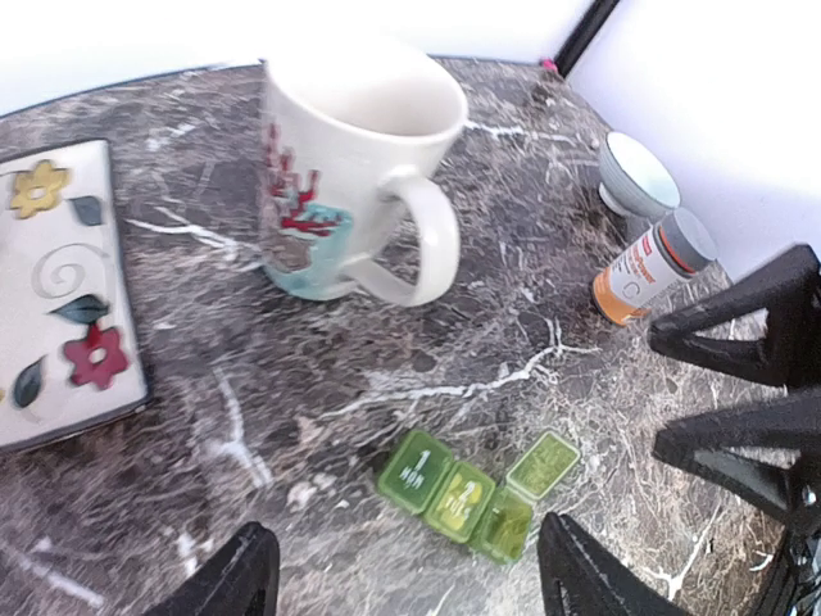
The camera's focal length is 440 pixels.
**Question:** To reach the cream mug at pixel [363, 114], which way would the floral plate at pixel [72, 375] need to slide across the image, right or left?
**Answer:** right

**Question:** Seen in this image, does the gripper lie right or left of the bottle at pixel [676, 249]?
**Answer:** left

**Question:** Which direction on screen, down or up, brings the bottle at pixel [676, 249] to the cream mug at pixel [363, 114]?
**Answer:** up

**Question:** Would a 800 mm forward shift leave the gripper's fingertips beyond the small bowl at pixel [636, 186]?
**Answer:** yes

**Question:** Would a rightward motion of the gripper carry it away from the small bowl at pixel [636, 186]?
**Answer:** no

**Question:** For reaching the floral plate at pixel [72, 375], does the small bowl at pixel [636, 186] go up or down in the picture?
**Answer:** down

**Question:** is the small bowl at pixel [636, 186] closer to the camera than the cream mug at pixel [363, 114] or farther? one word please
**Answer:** farther

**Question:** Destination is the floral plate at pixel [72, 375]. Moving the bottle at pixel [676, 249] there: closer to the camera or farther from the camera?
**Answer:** closer

